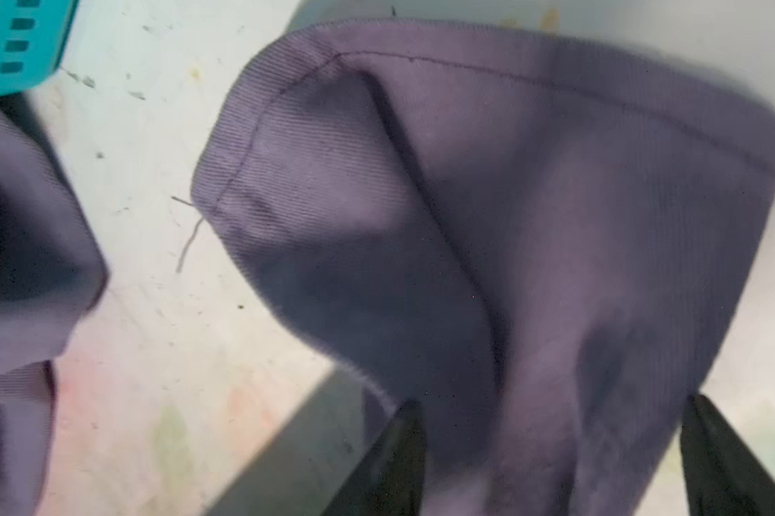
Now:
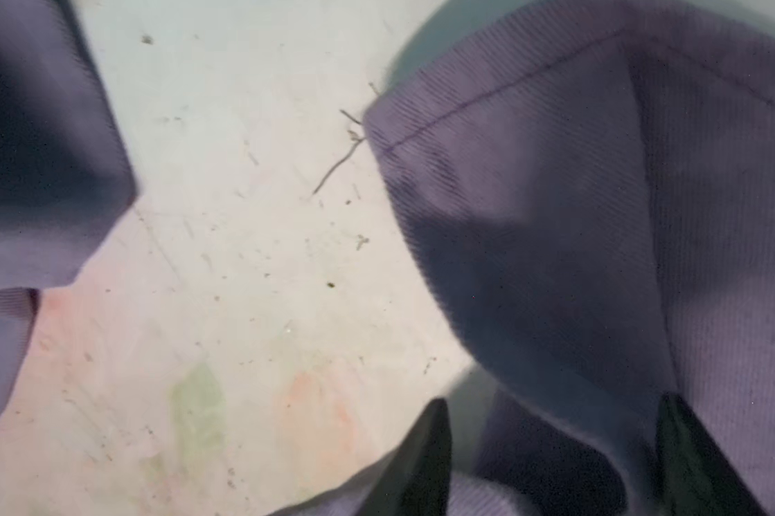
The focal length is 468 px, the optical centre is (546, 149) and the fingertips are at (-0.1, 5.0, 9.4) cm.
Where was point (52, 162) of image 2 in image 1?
[43, 262]
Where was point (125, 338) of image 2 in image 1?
[116, 400]
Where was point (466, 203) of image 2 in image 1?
[282, 224]
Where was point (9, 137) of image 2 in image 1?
[16, 253]
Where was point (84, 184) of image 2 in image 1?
[67, 274]
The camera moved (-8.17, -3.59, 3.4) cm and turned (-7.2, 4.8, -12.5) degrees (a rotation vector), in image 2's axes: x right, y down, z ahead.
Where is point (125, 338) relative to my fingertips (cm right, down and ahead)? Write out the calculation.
In image 1: (116, 400)
Lens distortion: small
With the camera's turn undone = (116, 400) rotated by (7.2, -4.8, 12.5) degrees = (20, 243)
Shift in x = 20 - 125 = -105 px
Pixels from centre = 20 - 546 = -526 px
Depth = (focal length · move right - pixels from centre · move ahead) / shift = (468 · (-8.17) - (-526) · 3.4) / (-105) = (-3823.56 - (-1788.4)) / (-105) = -2035.16 / (-105) = 19.4 cm
Right of the camera ≈ -17.6 cm
Down from the camera ≈ 7.3 cm
Offset = (right, down, depth) - fingertips = (-17.6, 7.3, 19.4) - (-0.1, 5.0, 9.4) = (-17.5, 2.3, 10.0) cm
Would the fingertips close on that exact spot? no
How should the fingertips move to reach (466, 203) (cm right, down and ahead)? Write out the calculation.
In image 1: (282, 224)
Lens distortion: small
With the camera's turn undone = (282, 224) rotated by (7.2, -4.8, 12.5) degrees = (225, 101)
Shift in x = 225 - 466 = -241 px
Pixels from centre = 225 - 546 = -321 px
Depth = (focal length · move right - pixels from centre · move ahead) / shift = (468 · (-8.17) - (-321) · 3.4) / (-241) = (-3823.56 - (-1091.4)) / (-241) = -2732.16 / (-241) = 11.3 cm
Right of the camera = (x - centre x) · depth / focal length = (466 - 546) · 11.3 / 468 = -1.9 cm
Down from the camera = (y - centre y) · depth / focal length = (203 - 149) · 11.3 / 468 = 1.3 cm
Offset = (right, down, depth) - fingertips = (-1.9, 1.3, 11.3) - (-0.1, 5.0, 9.4) = (-1.8, -3.7, 1.9) cm
Would the fingertips close on that exact spot? no
